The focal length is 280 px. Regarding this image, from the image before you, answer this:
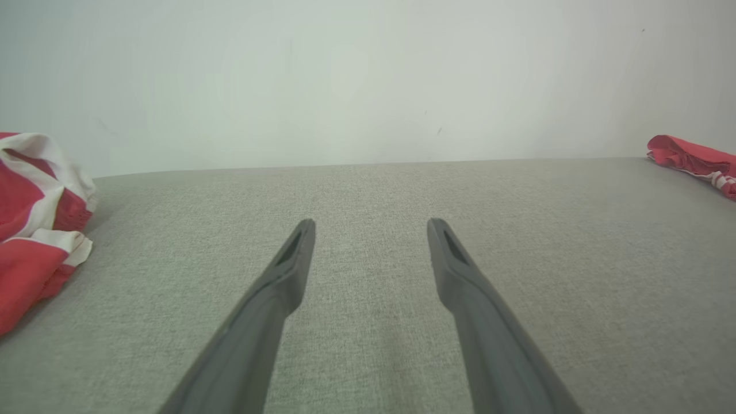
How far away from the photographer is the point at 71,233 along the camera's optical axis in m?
0.197

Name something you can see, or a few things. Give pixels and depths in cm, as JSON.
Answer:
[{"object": "plain pale wall", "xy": [368, 75], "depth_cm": 47.6}]

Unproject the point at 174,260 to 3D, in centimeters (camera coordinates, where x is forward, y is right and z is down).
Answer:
(20.4, -14.4, 3.1)

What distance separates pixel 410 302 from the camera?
0.177 m

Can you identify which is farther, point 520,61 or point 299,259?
point 520,61

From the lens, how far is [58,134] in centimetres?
45.4

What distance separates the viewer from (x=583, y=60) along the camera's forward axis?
51.0cm

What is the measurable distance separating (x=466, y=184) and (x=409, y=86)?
0.877 ft

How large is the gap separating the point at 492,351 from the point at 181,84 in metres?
0.565

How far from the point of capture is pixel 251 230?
234 millimetres

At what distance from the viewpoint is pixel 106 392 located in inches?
5.17

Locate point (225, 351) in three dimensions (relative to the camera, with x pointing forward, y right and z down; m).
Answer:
(0.060, -0.031, 0.029)

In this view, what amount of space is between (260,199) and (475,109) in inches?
17.62

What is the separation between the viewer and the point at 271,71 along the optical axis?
45.3cm

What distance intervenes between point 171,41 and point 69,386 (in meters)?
0.478

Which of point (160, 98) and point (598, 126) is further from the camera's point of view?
point (598, 126)

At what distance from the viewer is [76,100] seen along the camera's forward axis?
43.3cm

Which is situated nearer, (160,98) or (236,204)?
(236,204)
